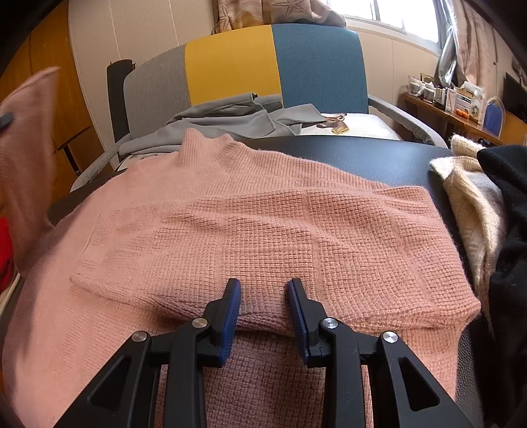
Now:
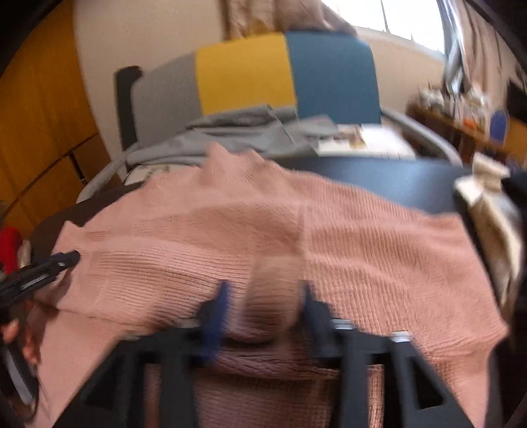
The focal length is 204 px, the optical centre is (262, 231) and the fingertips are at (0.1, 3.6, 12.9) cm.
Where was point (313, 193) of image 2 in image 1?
[274, 168]
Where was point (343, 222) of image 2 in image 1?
[296, 191]
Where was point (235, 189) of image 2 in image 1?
[204, 168]
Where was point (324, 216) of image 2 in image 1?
[280, 187]
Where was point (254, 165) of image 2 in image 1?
[224, 146]
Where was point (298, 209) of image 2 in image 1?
[257, 182]
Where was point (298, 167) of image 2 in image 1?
[267, 147]
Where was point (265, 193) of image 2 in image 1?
[230, 170]
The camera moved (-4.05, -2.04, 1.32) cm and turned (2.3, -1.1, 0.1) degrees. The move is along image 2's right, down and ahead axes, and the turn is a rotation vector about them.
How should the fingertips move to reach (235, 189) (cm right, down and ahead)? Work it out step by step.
In image 1: (204, 168)
Lens distortion: too large to triangulate
Depth by eye ≈ 21.9 cm
Right of the camera = (x - centre x) · depth / focal length = (235 - 262) · 21.9 / 204 = -2.9 cm
Down from the camera = (y - centre y) · depth / focal length = (189 - 231) · 21.9 / 204 = -4.5 cm
From the fingertips = (right, down, depth) - fingertips = (-2.9, -4.5, 21.9) - (0.1, 3.6, 12.9) = (-3.0, -8.1, 9.0) cm
Between the fingers? no
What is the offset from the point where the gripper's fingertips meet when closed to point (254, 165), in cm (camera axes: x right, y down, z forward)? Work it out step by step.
In image 1: (224, 146)
Lens distortion: too large to triangulate
Depth by eye ≈ 26.1 cm
Right of the camera ≈ -1.1 cm
Down from the camera ≈ -8.8 cm
From the fingertips = (right, down, depth) - fingertips = (-1.1, -8.8, 26.1) - (0.1, 3.6, 12.9) = (-1.2, -12.4, 13.2) cm
Between the fingers? no
